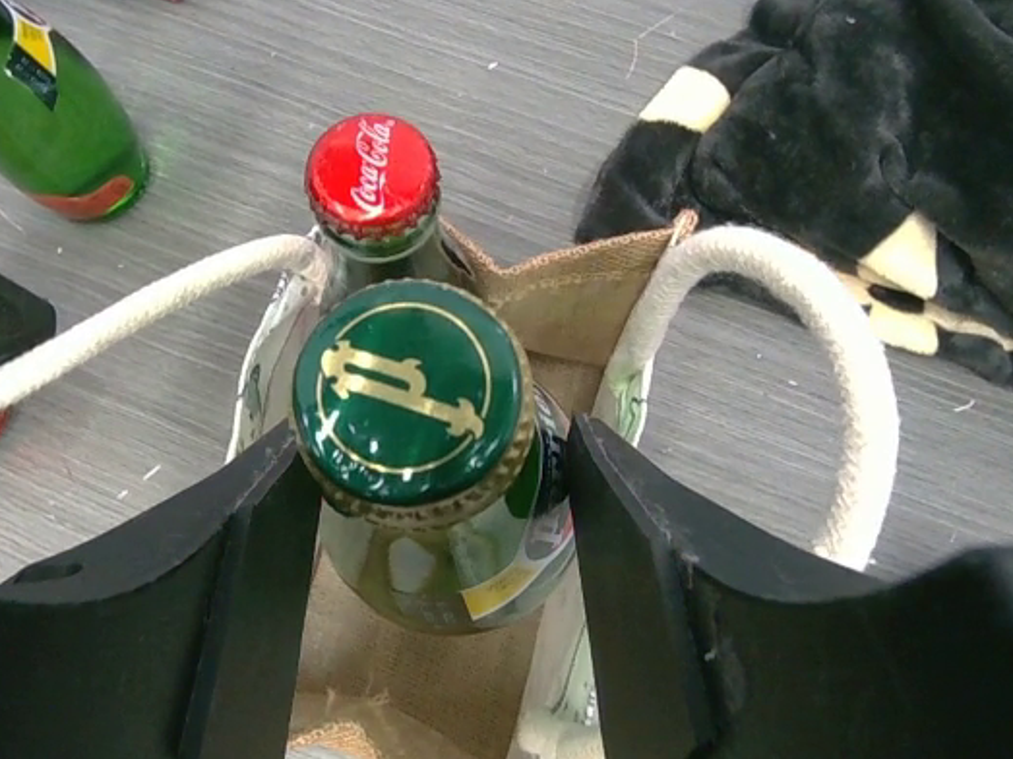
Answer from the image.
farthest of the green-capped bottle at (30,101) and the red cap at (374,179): The green-capped bottle
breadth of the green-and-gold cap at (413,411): 4 centimetres
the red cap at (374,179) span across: 3 centimetres
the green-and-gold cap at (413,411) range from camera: 11 centimetres
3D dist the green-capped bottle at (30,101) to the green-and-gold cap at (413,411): 30 centimetres
